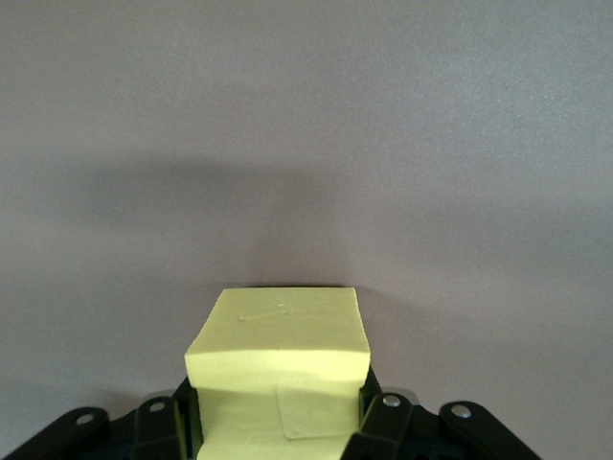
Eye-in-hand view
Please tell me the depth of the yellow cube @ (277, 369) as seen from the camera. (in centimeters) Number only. 12.1
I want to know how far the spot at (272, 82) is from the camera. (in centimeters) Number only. 16.7
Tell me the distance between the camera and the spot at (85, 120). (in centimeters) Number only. 17.8
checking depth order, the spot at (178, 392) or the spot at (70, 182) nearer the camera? spot at (178, 392)
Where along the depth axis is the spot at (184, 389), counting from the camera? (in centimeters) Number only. 12.5
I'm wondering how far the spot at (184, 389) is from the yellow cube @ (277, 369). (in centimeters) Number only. 3.3
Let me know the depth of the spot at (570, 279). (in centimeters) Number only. 17.6
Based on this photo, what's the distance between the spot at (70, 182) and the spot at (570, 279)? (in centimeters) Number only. 25.0
